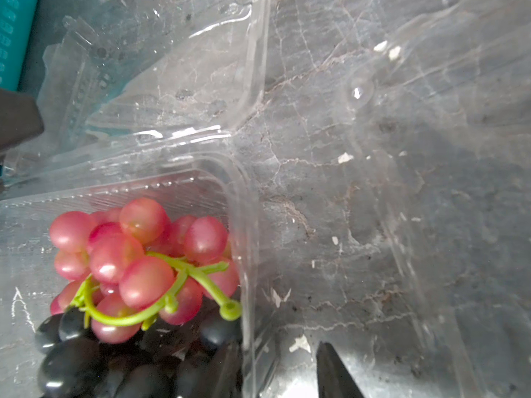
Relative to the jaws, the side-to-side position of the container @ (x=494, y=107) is 8.9 centimeters to the right.
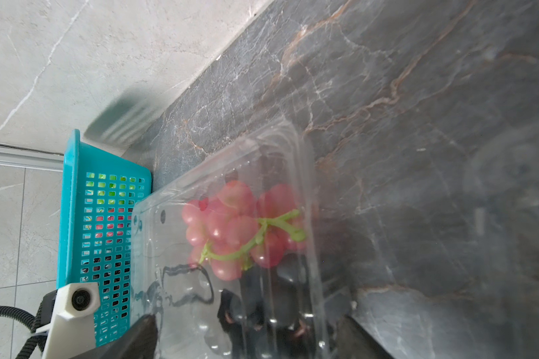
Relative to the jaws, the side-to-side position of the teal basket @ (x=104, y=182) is 19.6 centimeters to the left.
